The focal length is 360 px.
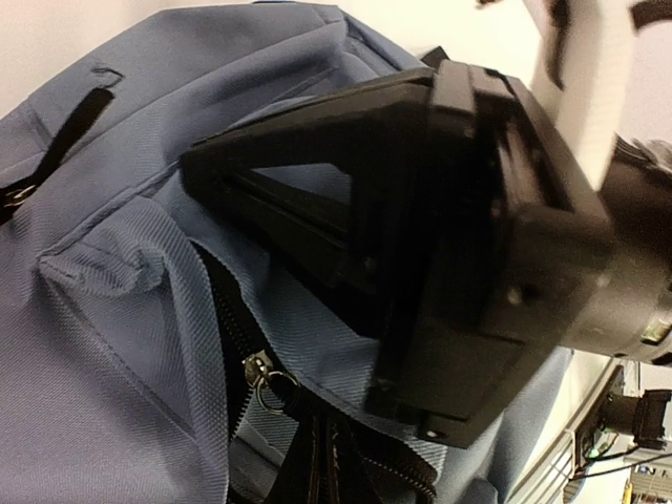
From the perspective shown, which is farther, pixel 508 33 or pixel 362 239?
pixel 508 33

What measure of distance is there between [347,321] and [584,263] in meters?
0.071

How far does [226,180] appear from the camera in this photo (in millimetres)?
111

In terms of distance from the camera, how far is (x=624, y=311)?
0.210ft

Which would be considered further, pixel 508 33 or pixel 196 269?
pixel 508 33

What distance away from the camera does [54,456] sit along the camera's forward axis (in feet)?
0.283

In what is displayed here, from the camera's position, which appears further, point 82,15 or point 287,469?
point 82,15

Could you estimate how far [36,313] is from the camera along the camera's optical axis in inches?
3.58

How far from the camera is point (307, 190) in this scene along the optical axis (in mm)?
136

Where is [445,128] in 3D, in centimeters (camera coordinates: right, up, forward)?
(2.3, 2.3, 6.5)

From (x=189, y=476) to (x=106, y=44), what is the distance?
0.195 metres

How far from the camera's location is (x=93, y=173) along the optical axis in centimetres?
11.3

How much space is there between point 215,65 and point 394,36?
21.2 centimetres

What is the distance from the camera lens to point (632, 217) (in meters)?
0.061

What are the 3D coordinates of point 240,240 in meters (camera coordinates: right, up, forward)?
(-0.030, 0.002, 0.123)

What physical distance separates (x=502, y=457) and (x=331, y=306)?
0.445 ft

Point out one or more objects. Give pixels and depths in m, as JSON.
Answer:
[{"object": "zip puller", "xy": [263, 383], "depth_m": 0.108}]

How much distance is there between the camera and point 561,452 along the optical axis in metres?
0.353
